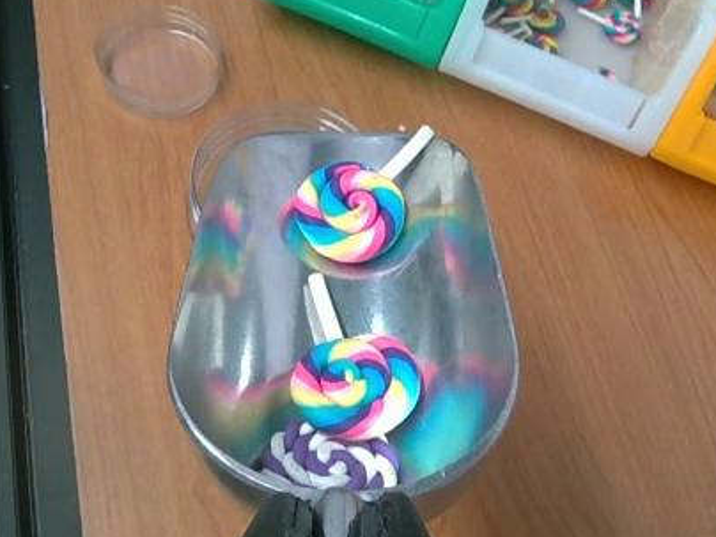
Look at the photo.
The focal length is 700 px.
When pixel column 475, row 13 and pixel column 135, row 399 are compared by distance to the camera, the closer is pixel column 135, row 399.
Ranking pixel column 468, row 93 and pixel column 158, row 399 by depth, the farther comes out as pixel column 468, row 93.
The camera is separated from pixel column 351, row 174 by 15.8 centimetres.
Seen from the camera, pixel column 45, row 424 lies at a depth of 28.8 centimetres.
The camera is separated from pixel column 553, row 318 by 34.9 centimetres.
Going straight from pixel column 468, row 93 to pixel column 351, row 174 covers 27.1 centimetres.
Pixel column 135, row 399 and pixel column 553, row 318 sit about 20.3 centimetres from each other.
